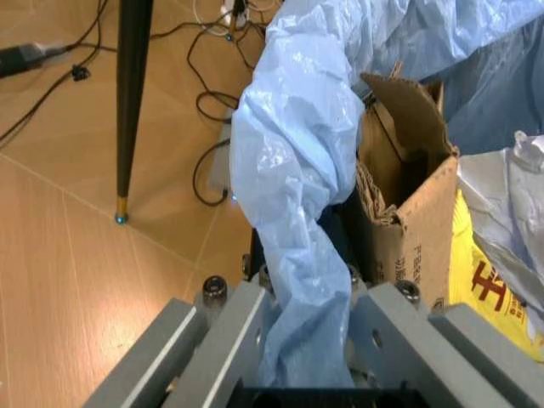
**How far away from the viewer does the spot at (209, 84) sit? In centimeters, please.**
106 cm

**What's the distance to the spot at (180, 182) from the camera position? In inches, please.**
34 in

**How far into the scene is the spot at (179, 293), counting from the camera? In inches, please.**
29 in

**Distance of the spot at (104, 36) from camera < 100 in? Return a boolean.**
True

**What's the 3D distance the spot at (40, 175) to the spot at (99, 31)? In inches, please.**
19 in

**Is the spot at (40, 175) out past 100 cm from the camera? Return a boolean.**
False

